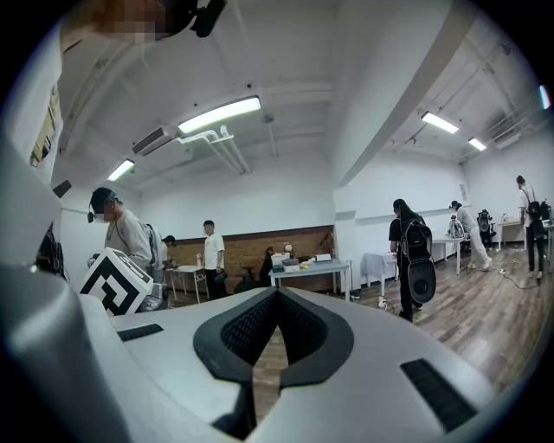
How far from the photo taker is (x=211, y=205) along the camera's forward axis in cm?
257.2

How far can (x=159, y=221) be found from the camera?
8.645ft

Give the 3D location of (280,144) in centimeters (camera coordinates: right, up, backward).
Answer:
(3.8, 155.8, -239.6)

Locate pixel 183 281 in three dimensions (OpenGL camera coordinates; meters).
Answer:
(-2.120, -1.359, -2.404)

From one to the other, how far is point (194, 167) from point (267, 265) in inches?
104.48

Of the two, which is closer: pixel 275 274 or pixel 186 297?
pixel 275 274

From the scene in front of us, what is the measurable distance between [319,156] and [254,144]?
135.8 centimetres

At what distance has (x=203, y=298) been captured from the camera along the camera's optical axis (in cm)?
228.3

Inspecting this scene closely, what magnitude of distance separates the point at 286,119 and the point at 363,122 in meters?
1.363

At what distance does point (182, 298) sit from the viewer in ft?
7.062

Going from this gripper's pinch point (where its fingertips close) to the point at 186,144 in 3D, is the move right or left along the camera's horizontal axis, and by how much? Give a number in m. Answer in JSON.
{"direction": "left", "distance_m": 1.366}

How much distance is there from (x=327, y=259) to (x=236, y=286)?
1660 millimetres

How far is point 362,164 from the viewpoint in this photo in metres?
1.510

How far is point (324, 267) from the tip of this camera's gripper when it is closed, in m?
1.935

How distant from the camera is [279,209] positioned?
8.102 feet

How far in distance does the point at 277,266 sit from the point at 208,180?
2.359 metres

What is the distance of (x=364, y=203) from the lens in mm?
2384

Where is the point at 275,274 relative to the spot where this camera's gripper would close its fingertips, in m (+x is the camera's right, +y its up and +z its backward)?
(-0.027, -0.698, -1.645)

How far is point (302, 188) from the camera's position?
8.130 ft

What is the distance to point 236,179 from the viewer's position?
259.4 centimetres

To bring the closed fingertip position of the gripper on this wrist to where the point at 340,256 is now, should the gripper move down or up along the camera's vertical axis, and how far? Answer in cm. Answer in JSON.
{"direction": "down", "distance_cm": 60.8}

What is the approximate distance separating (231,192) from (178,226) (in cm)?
150.6

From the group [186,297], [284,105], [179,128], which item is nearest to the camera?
[179,128]

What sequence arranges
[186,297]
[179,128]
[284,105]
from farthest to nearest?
[186,297]
[284,105]
[179,128]

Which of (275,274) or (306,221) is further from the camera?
(306,221)

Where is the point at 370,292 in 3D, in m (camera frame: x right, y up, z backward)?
(1.764, -1.360, -2.015)

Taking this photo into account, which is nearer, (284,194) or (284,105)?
(284,105)
